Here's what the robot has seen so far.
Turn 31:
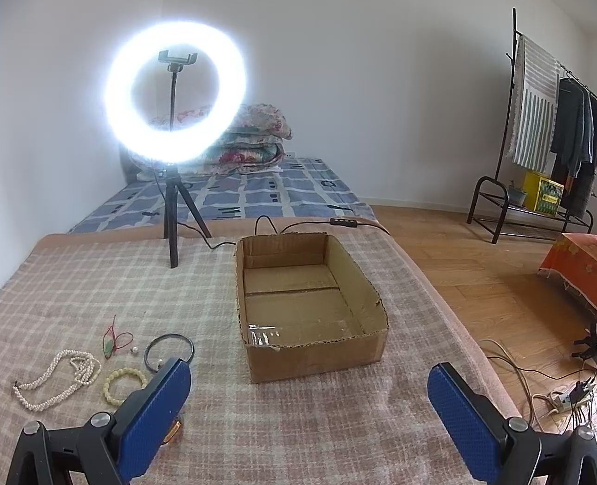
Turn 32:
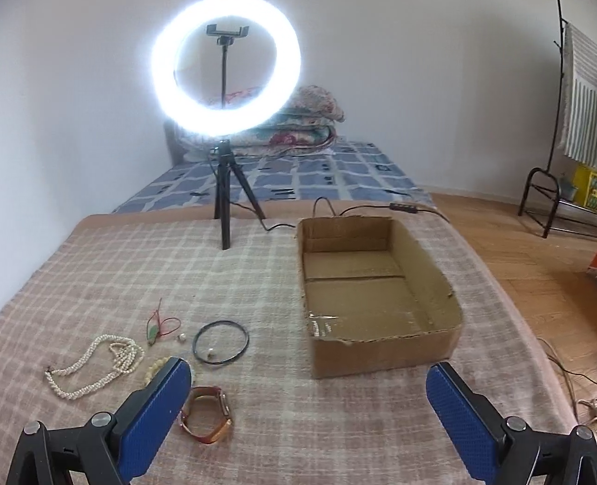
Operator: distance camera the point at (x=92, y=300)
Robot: 0.39 m
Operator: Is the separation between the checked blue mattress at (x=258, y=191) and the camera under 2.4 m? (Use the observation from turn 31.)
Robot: yes
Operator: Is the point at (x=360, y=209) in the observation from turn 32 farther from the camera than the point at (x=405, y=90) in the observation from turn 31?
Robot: no
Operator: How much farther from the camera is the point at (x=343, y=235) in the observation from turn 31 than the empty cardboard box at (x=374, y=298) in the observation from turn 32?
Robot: 0.29 m
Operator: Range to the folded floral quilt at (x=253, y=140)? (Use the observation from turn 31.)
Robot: 1.21 m
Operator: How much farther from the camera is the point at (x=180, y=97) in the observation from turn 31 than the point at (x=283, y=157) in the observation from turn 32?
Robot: 0.26 m
